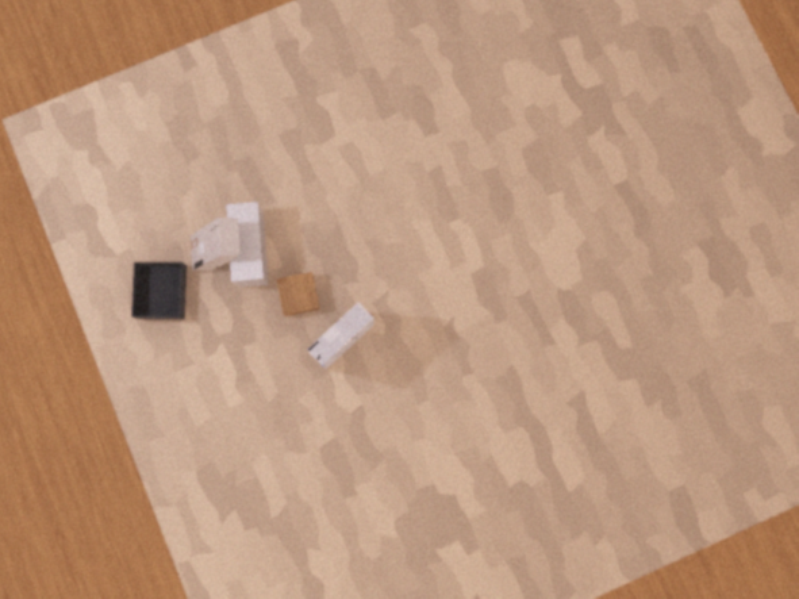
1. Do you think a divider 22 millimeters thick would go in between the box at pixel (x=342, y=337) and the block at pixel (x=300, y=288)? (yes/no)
Yes.
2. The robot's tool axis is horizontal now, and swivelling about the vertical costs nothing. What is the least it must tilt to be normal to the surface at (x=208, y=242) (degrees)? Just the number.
29
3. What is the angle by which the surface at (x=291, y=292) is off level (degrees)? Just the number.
0
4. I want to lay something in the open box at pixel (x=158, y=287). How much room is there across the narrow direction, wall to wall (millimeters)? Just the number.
59
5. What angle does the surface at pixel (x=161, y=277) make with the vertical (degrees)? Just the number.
90
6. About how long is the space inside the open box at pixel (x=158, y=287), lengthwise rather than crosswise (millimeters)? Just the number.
68
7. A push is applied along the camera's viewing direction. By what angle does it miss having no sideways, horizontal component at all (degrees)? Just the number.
7
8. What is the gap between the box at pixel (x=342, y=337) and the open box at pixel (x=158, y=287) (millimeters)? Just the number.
175
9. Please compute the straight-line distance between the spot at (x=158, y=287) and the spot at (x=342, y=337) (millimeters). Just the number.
279
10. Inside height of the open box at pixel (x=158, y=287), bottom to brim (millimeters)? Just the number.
29
